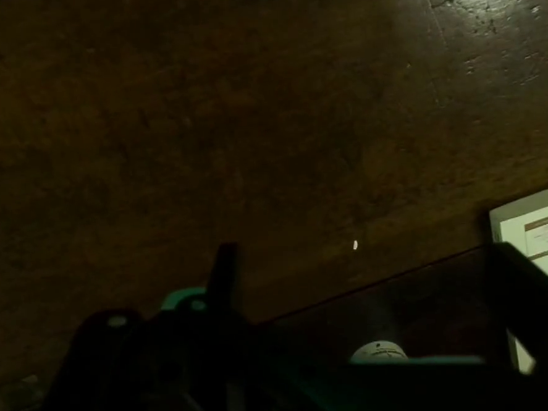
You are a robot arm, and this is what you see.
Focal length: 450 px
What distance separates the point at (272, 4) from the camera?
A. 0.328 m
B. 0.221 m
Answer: A
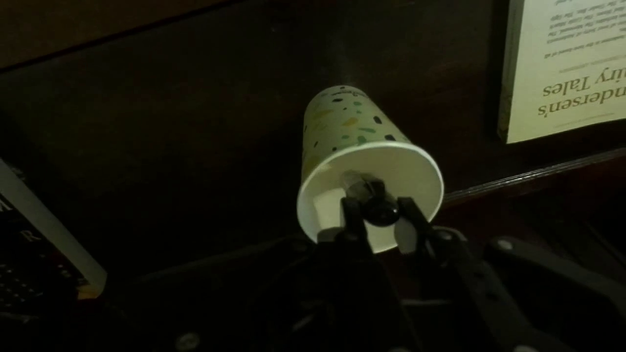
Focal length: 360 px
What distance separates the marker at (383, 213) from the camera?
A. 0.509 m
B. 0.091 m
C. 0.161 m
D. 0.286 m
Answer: C
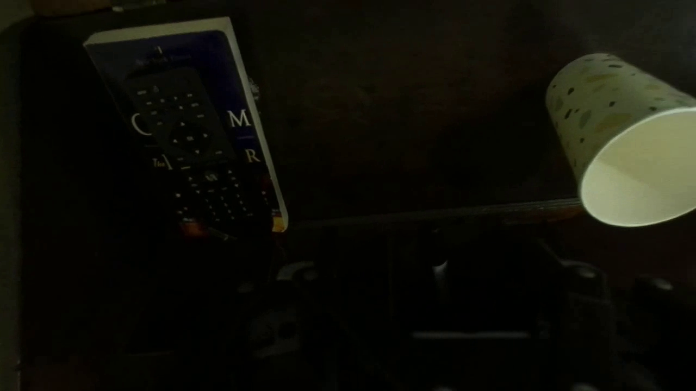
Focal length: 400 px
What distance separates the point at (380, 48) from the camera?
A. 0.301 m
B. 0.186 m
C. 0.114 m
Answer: A
